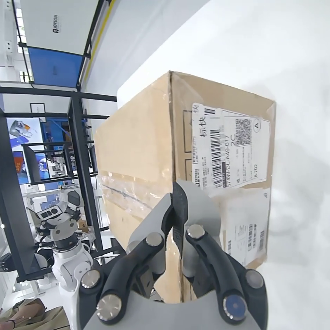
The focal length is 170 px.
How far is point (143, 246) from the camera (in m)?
0.080
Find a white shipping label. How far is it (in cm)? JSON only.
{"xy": [227, 151], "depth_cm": 17.0}
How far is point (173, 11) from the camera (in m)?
1.253
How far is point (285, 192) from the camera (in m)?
0.224
